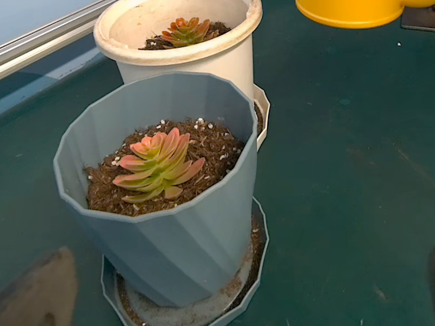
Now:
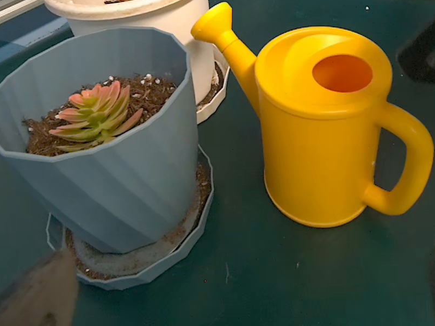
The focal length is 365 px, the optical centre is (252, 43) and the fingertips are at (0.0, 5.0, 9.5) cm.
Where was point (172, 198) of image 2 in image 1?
[233, 251]
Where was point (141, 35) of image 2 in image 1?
[196, 81]
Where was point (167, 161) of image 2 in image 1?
[235, 215]
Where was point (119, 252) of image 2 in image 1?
[177, 306]
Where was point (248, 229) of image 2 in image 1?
[304, 281]
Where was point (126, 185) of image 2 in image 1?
[199, 242]
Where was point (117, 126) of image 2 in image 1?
[178, 176]
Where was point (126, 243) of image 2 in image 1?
[185, 297]
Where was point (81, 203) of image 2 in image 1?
[153, 261]
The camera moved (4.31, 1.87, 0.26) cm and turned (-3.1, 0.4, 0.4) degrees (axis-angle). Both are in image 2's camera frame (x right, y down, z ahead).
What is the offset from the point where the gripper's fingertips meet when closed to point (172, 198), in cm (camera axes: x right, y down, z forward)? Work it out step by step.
Match in image 1: (233, 251)
Lens distortion: small
Corrected for the turn = (233, 251) rotated by (3.1, -0.4, -0.4) degrees = (232, 226)
Shift in x = 232 - 172 = 60 px
Pixels from centre = 232 - 252 = -20 px
Depth = (focal length * move right - pixels from centre * move ahead) / shift = (365 * 4.31 - (-20) * 0.26) / 60 = (1573.15 - (-5.2)) / 60 = 1578.35 / 60 = 26.3 cm
Right of the camera ~ -5.8 cm
Down from the camera ~ 10.4 cm
From the fingertips = (right, down, depth) - fingertips = (-5.8, 10.4, 26.3) - (0.0, 5.0, 9.5) = (-5.8, 5.4, 16.8) cm
If I closed now, would that point be between the fingertips? no
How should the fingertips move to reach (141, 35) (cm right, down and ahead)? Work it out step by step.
Match in image 1: (196, 81)
Lens distortion: small
Corrected for the turn = (196, 81) rotated by (3.1, -0.4, -0.4) degrees = (194, 62)
Shift in x = 194 - 141 = 53 px
Pixels from centre = 194 - 252 = -58 px
Depth = (focal length * move right - pixels from centre * move ahead) / shift = (365 * 4.31 - (-58) * 0.26) / 53 = (1573.15 - (-15.08)) / 53 = 1588.23 / 53 = 30.0 cm
Right of the camera = (x - centre x) * depth / focal length = (141 - 252) * 30.0 / 365 = -9.1 cm
Down from the camera = (y - centre y) * depth / focal length = (35 - 43) * 30.0 / 365 = -0.7 cm
From the fingertips = (right, down, depth) - fingertips = (-9.1, -0.7, 30.0) - (0.0, 5.0, 9.5) = (-9.1, -5.7, 20.5) cm
If I closed now, would that point be between the fingertips? no
